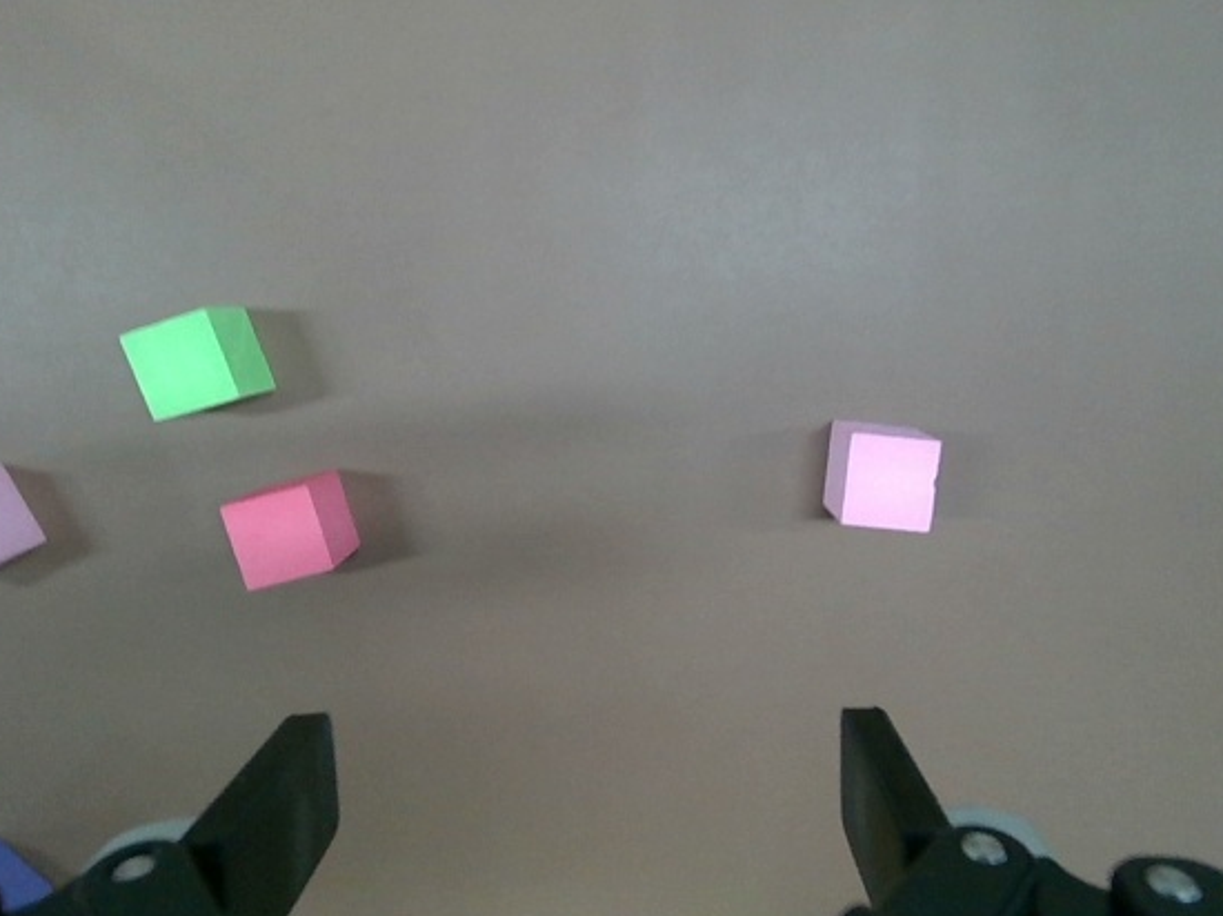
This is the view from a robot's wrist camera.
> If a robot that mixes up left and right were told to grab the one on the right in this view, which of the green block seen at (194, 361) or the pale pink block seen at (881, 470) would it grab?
the green block
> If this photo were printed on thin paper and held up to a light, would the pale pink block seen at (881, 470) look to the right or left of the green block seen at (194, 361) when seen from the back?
left
